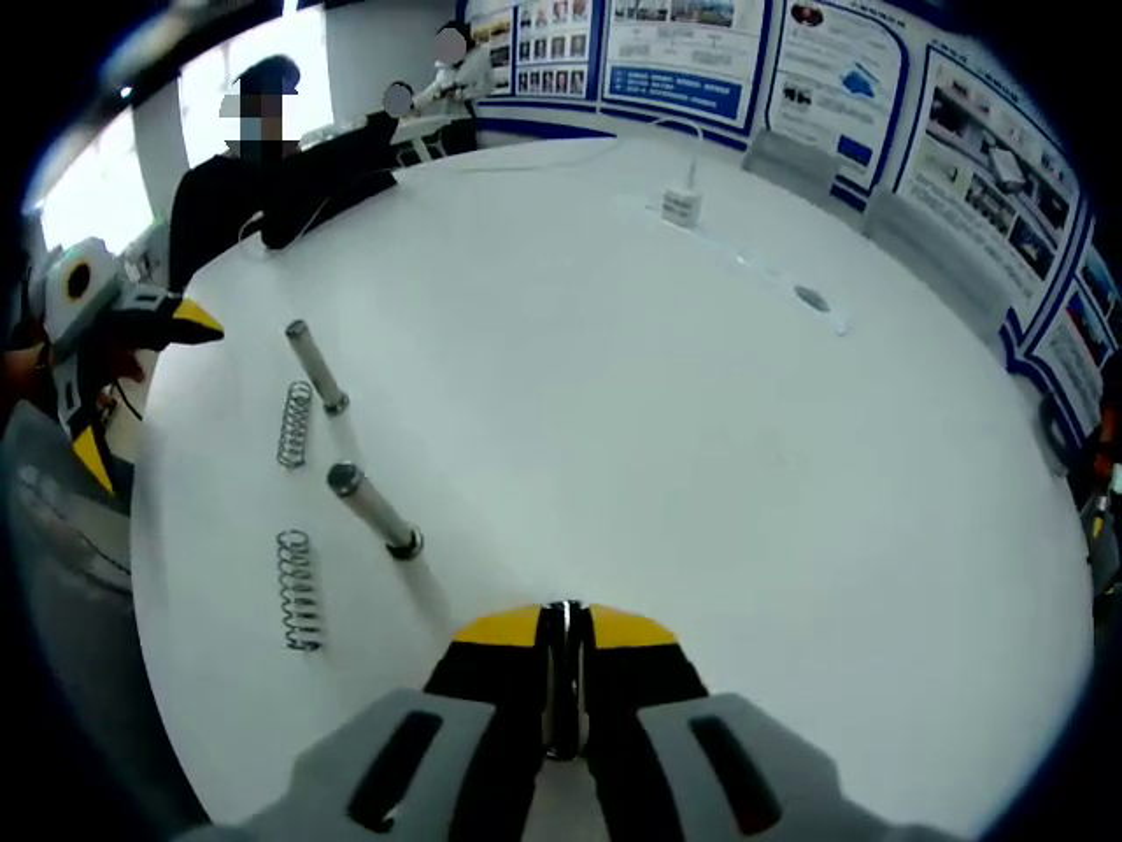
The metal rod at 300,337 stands 58 millimetres high.
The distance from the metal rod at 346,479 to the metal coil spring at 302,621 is 86 millimetres.
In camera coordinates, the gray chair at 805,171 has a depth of 1097 millimetres.
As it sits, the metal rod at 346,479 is 59 millimetres tall.
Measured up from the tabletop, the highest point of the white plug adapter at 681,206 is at 40 millimetres.
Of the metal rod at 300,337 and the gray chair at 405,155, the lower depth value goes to the metal rod.
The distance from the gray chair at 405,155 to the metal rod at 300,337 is 2228 millimetres.
